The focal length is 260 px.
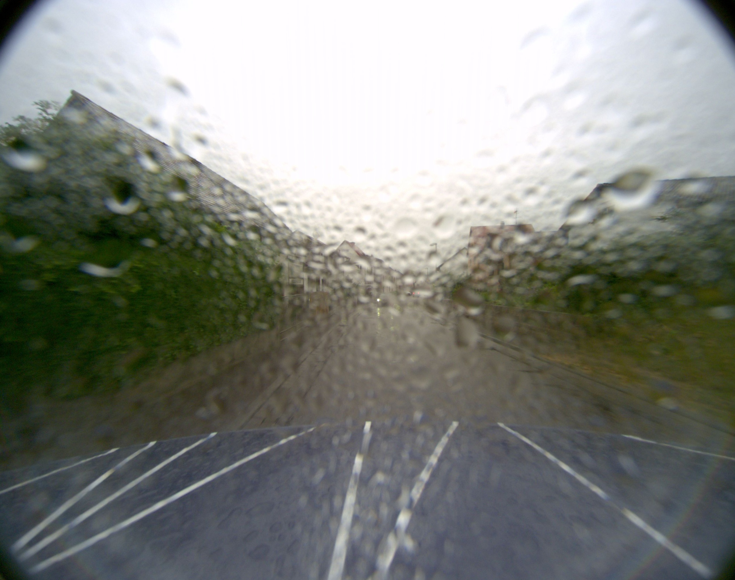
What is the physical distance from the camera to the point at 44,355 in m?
2.54

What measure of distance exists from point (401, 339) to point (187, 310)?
6.74 metres

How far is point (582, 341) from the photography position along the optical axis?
6.52 metres

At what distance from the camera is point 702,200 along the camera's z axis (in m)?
11.0

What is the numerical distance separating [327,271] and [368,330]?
14.7 m

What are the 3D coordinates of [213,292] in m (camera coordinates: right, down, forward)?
(-2.69, -0.01, 4.48)

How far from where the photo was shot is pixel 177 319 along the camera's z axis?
375 centimetres

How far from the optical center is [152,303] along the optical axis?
3.31 metres

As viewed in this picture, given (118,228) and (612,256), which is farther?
(612,256)

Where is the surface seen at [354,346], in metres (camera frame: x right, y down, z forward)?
(-0.46, 1.66, 8.03)

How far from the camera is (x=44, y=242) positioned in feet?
9.20

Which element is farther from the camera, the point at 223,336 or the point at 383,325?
the point at 383,325

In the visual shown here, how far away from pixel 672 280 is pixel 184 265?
418 inches

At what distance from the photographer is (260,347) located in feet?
21.9

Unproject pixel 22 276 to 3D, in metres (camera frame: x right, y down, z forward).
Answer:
(-3.35, -0.16, 2.49)

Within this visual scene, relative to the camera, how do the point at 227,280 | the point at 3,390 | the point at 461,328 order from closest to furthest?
the point at 3,390 → the point at 227,280 → the point at 461,328

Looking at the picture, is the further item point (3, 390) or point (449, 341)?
point (449, 341)

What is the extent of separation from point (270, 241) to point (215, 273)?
10206mm

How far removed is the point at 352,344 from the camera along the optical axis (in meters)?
8.30

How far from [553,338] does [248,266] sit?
8.72m

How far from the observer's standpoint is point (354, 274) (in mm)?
44956

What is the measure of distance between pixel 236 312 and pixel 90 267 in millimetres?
2389

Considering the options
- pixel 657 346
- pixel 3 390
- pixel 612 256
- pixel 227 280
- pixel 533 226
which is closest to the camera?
pixel 3 390
